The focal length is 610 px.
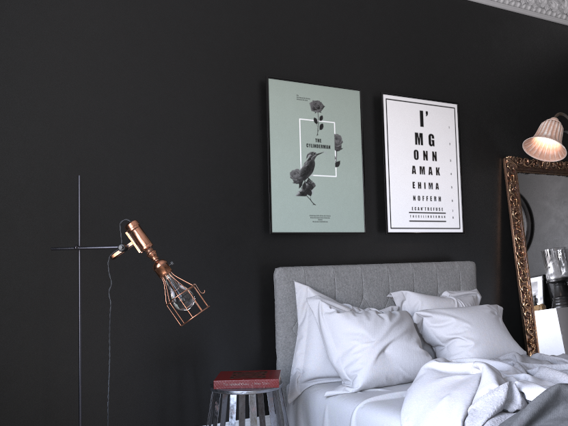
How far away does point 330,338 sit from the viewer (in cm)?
367

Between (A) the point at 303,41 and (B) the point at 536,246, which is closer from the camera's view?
(A) the point at 303,41

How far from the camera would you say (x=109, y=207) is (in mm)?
3620

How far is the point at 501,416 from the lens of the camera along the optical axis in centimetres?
254

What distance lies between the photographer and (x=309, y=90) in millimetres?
4289

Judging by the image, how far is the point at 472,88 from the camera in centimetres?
512

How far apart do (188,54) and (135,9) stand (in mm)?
412

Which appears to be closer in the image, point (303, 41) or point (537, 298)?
point (303, 41)

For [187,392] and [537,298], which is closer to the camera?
[187,392]

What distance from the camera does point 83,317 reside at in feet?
11.5

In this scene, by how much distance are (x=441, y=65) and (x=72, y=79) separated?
2915 millimetres

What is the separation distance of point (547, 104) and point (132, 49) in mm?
3820

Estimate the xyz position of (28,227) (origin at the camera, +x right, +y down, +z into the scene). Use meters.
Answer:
(-1.42, 0.08, 3.40)

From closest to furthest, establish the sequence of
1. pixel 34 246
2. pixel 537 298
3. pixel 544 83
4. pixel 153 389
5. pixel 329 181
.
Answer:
pixel 34 246 < pixel 153 389 < pixel 329 181 < pixel 537 298 < pixel 544 83

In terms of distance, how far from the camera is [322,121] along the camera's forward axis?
14.2 feet

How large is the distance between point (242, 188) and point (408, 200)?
1.36m

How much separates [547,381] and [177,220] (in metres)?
2.29

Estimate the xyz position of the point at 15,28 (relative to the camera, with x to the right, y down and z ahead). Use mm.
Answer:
(-1512, -1039, 3462)

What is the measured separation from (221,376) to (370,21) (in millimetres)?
2902

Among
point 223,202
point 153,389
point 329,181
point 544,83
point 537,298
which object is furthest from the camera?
point 544,83

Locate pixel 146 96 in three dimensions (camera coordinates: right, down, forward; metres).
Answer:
(-0.85, -0.72, 3.78)

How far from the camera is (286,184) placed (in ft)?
13.6

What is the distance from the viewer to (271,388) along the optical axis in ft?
10.4
